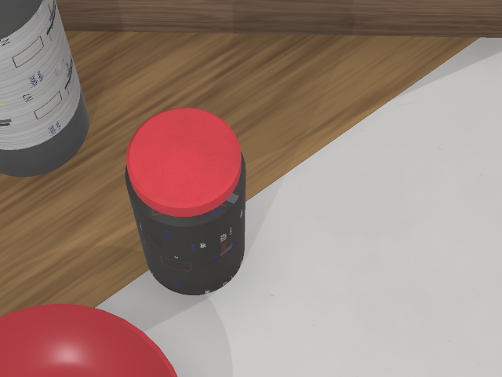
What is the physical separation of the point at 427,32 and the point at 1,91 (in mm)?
334

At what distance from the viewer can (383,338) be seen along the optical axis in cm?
55.9

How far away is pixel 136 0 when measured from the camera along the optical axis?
632 millimetres

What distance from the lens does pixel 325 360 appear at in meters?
0.551

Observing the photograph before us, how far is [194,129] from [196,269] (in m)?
0.099

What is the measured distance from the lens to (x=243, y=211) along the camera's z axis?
0.506m

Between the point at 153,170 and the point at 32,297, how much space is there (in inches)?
6.60

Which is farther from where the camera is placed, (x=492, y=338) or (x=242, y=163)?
(x=492, y=338)

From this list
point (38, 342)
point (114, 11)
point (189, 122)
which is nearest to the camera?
point (189, 122)

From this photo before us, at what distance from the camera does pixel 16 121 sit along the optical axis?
0.542m

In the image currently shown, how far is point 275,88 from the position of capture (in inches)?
25.37

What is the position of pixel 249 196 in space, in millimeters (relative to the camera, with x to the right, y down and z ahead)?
(-1, 6, 603)

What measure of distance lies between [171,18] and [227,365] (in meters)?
0.270

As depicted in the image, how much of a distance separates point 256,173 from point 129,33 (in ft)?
0.522

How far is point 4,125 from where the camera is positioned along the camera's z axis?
543mm

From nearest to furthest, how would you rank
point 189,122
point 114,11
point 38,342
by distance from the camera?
point 189,122
point 38,342
point 114,11

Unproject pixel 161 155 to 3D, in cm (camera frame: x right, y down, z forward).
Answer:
(-4.9, -1.8, 46.0)

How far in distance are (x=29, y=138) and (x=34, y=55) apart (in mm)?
80

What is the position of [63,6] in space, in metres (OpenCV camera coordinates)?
(-0.142, -0.138, 0.639)

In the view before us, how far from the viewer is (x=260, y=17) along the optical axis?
0.649 meters

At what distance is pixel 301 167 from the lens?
61.5cm

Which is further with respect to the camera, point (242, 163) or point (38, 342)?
point (38, 342)

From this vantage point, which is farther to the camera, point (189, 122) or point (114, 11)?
point (114, 11)
